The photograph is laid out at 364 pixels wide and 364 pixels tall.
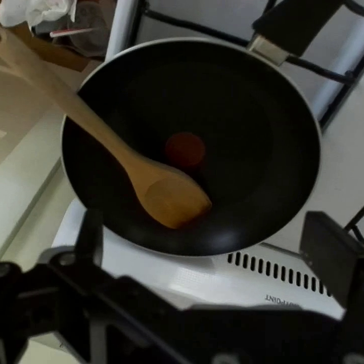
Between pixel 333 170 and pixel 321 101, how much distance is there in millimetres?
87

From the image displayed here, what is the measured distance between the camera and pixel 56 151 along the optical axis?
0.72m

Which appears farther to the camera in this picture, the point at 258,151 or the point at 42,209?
the point at 42,209

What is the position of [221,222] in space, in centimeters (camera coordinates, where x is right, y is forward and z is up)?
(4.7, 47.0, -5.0)

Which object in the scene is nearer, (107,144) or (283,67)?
(107,144)

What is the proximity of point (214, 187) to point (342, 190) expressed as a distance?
0.515 feet

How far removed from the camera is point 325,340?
8.9 cm

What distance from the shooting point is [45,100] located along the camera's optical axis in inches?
44.54

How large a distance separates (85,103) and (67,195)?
1.155ft

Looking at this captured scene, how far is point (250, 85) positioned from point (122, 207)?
0.663 ft

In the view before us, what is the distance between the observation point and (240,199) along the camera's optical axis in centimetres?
46.1

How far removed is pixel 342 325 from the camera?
8.5cm

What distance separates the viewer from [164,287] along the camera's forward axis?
464 millimetres

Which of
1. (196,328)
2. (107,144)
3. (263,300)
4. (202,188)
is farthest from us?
(263,300)

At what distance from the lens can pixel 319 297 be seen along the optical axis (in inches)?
20.67

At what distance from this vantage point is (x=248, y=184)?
17.63 inches

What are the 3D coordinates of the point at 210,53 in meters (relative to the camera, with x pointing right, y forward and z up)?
(0.024, 0.330, 0.112)

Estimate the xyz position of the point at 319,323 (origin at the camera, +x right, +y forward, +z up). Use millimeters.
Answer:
(33, 96, -35)

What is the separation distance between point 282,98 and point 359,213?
228 mm

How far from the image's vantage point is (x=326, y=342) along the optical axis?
87mm

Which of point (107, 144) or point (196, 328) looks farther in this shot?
point (107, 144)

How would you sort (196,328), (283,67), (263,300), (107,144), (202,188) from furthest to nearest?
(263,300) → (202,188) → (283,67) → (107,144) → (196,328)

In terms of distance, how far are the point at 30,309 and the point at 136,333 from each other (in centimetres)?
4.4
